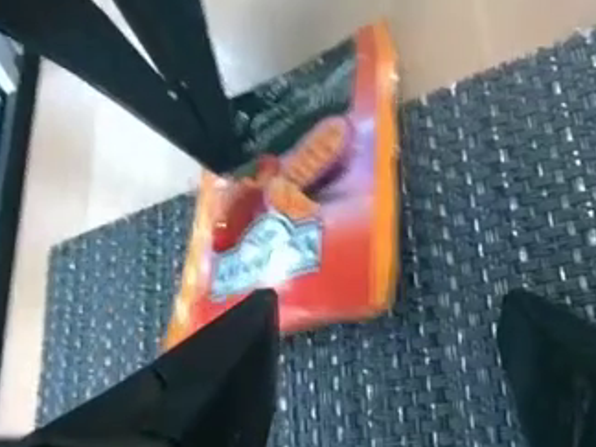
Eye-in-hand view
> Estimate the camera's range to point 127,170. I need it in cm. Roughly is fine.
Around 20 centimeters
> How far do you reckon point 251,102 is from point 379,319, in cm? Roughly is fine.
Around 7 centimeters
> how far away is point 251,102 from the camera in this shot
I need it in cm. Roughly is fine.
Around 16 centimeters
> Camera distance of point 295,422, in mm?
Around 134 millimeters
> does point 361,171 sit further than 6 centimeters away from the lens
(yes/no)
Yes
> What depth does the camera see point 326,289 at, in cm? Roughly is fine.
Around 13 centimeters
